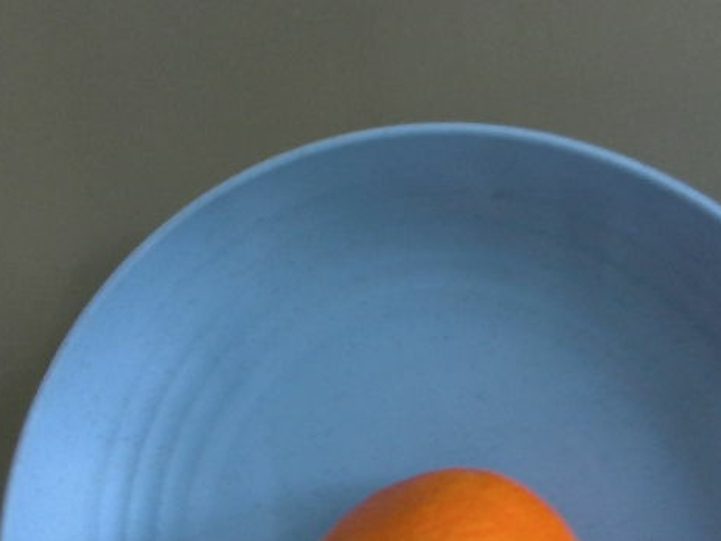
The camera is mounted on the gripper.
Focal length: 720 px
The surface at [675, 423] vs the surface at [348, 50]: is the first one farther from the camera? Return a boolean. False
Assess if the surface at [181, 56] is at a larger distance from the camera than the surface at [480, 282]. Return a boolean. True
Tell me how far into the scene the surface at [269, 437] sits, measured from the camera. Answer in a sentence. It's roughly 20.5 cm from the lens.
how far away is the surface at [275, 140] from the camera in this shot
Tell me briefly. 20.9 cm or so.
